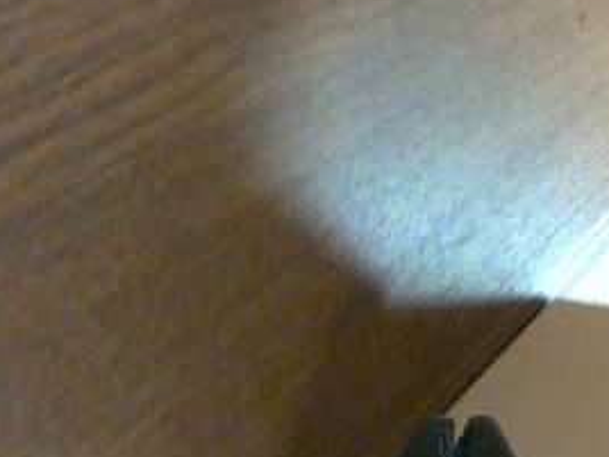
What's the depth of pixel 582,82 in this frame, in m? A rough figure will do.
approximately 0.32 m
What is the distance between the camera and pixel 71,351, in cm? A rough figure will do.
approximately 19 cm
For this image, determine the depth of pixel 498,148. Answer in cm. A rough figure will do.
approximately 29 cm
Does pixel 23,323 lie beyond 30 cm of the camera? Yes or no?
no
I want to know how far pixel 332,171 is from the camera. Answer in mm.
approximately 236 mm
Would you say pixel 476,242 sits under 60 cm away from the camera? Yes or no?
yes
